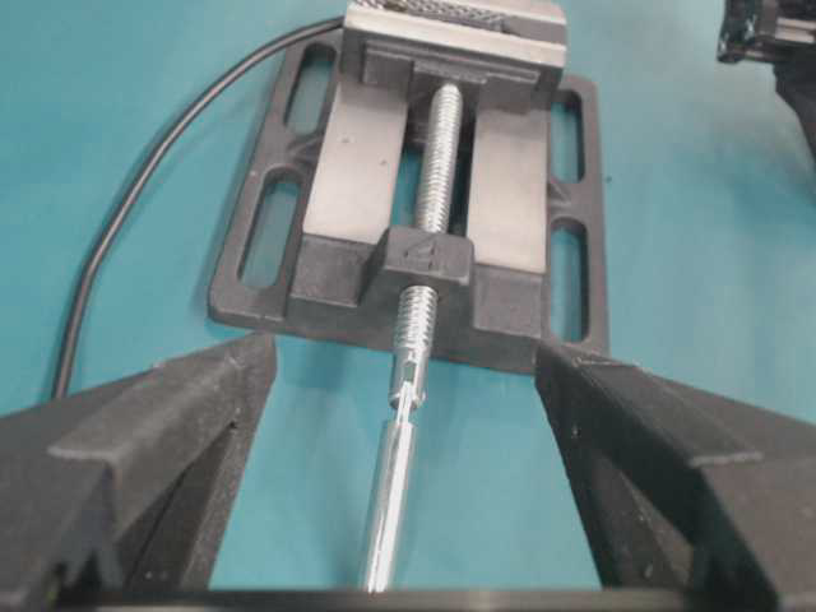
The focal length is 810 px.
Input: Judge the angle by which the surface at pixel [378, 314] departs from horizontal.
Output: 86 degrees.
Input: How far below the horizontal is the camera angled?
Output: 54 degrees.
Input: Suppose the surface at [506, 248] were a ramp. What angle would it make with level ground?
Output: 1 degree.
